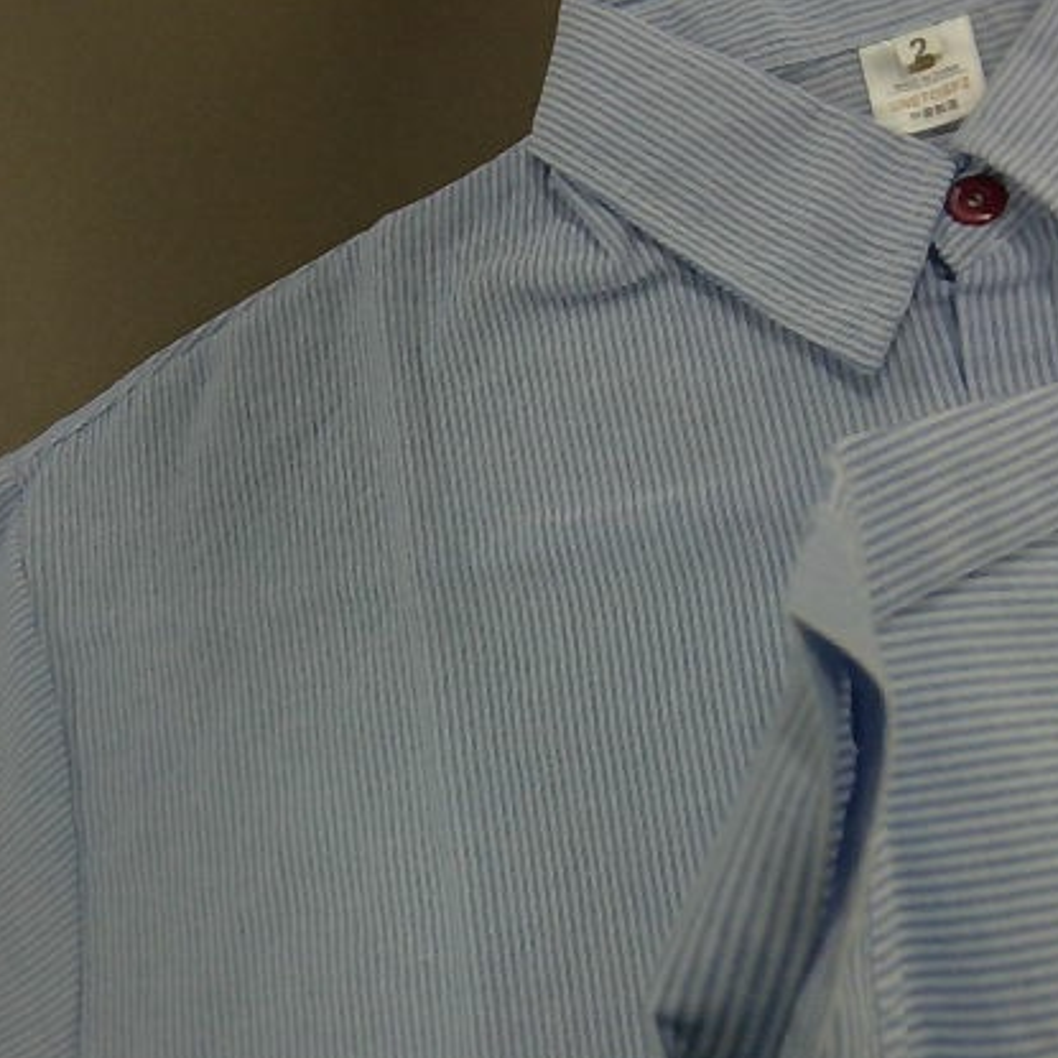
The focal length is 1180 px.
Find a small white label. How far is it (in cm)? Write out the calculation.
Pixel: (926, 82)
Endpoints: (871, 95), (981, 63)
Apparent size = √((981 - 871)² + (95 - 63)²) = 115 px
True size ≈ 2.5 cm
Depth = focal length · true size / apparent size = 1180 · 2.5 / 115 = 25.7 cm
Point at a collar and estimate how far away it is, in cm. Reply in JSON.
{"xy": [773, 187], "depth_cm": 28.2}
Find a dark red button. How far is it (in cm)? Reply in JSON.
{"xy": [977, 200], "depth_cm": 26.6}
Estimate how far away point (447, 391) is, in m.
0.303
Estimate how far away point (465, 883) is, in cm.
27.5
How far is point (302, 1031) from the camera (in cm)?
28.4
